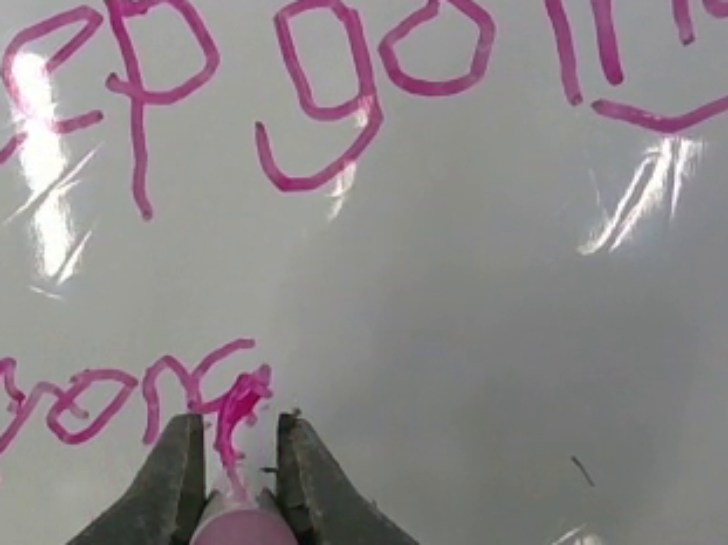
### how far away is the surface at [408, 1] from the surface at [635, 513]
4.5 in

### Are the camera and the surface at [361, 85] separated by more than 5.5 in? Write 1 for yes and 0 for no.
1

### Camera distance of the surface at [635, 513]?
7.7 in

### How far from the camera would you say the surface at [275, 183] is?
7.7 in

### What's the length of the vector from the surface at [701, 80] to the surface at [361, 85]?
2.5 in

